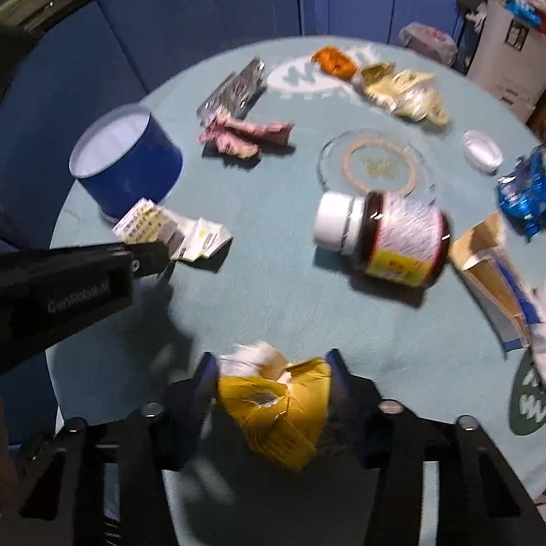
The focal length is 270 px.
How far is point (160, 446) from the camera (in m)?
0.068
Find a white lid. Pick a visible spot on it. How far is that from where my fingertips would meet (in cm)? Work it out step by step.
Where the fingertips would meet: pixel (273, 362), depth ≈ 12.9 cm
White lid: pixel (339, 216), depth ≈ 12.2 cm
Ahead = object depth - fingertip depth = 12.2 - 12.9 = -0.7 cm
Right of the fingertips ≈ 3.1 cm
Down from the fingertips ≈ -6.9 cm
Distance = sqrt(ahead^2 + right^2 + down^2) = sqrt((-0.7)^2 + 3.1^2 + (-6.9)^2) = 7.6 cm
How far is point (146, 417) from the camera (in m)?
0.072
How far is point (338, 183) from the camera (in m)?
0.169
